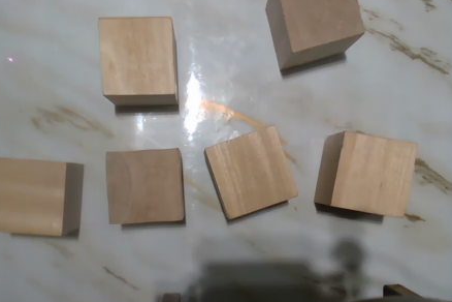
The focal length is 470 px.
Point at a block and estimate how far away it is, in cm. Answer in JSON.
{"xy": [366, 168], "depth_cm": 36.5}
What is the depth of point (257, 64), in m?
0.425
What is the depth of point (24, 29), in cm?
42.5
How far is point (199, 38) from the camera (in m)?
0.425
